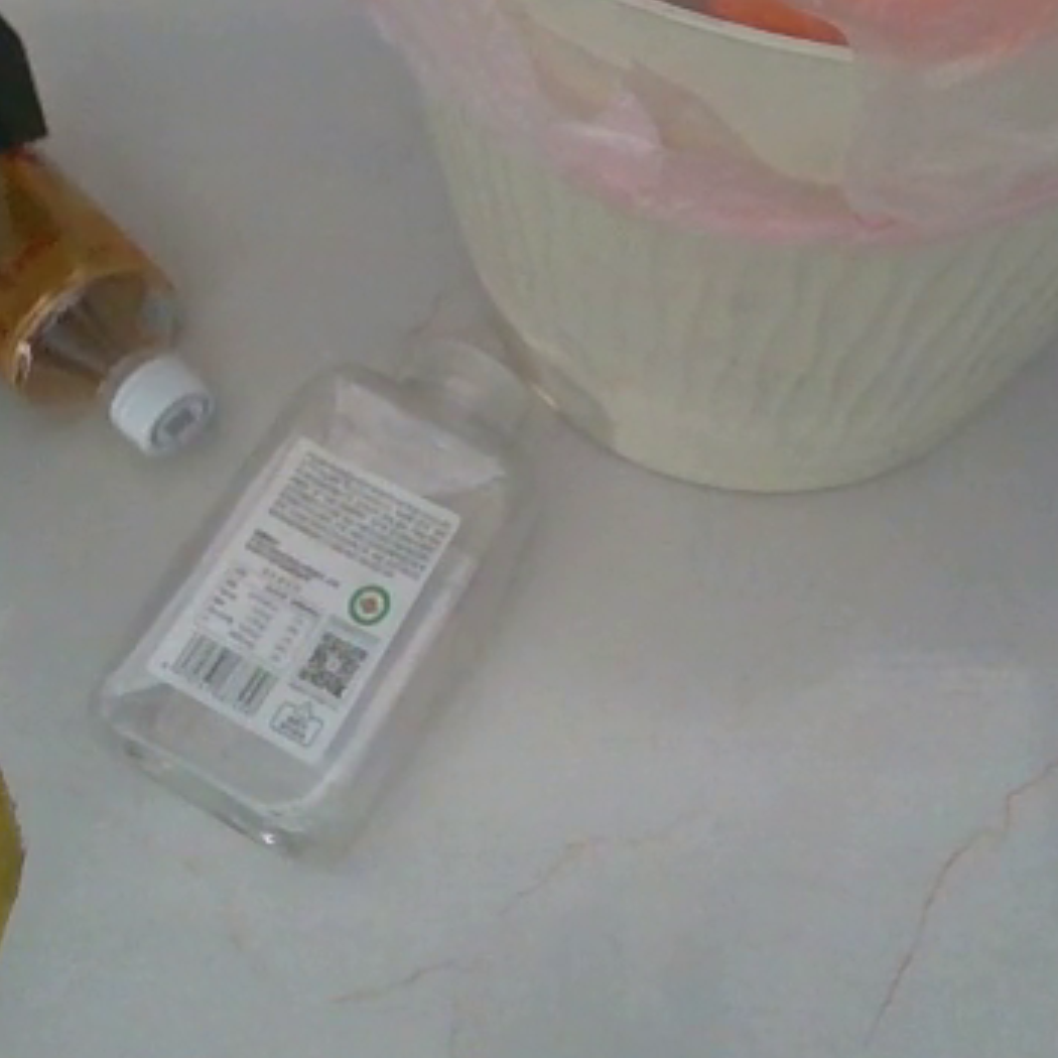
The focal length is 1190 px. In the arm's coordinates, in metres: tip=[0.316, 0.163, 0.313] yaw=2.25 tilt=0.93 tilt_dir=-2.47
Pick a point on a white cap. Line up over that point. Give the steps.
White cap: at (161, 403)
Spot straight below the gripper: (584, 941)
Error right in the picture ~ -0.147 m
Error up in the picture ~ 0.166 m
Picture right, in the arm's axes = (cos(yaw), sin(yaw)) = (cos(2.25), sin(2.25)) = (-0.628, 0.778)
Picture up, in the arm's axes = (-sin(yaw), cos(yaw)) = (-0.778, -0.628)
Move = error right * picture right + error up * picture up = -0.147 * (-0.628, 0.778) + 0.166 * (-0.778, -0.628) = (-0.037, -0.219) m
Target = tip + move = (0.316, 0.163) + (-0.037, -0.219) = (0.279, -0.056) m
Distance to move = sqrt((-0.037)**2 + (-0.219)**2) = 0.222 m
Lined up before moving (within 0.02 m)? 0.222 >= 0.02, so no
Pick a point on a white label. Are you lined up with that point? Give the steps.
White label: at (276, 639)
Spot straight below the gripper: (584, 941)
Error right in the picture ~ -0.092 m
Error up in the picture ~ 0.079 m
Picture right, in the arm's axes = (cos(yaw), sin(yaw)) = (cos(2.25), sin(2.25)) = (-0.628, 0.778)
Picture up, in the arm's axes = (-sin(yaw), cos(yaw)) = (-0.778, -0.628)
Move = error right * picture right + error up * picture up = -0.092 * (-0.628, 0.778) + 0.079 * (-0.778, -0.628) = (-0.004, -0.121) m
Target = tip + move = (0.316, 0.163) + (-0.004, -0.121) = (0.312, 0.042) m
Distance to move = sqrt((-0.004)**2 + (-0.121)**2) = 0.121 m
Lined up (within 0.02 m)? 0.121 >= 0.02, so no
